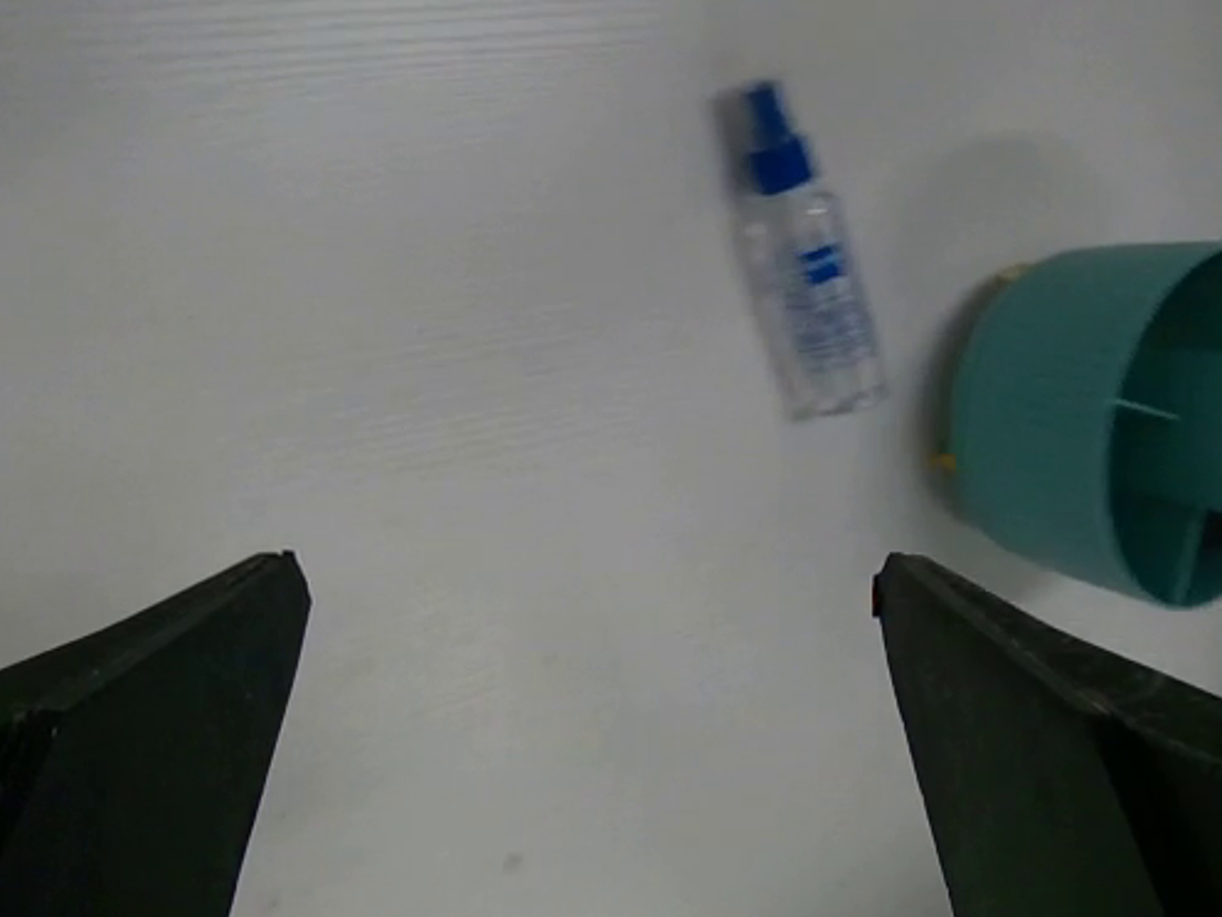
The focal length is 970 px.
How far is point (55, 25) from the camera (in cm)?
25.6
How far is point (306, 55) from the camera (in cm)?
28.6
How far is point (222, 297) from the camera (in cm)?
28.8
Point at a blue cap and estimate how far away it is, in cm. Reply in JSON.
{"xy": [782, 163], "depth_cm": 35.4}
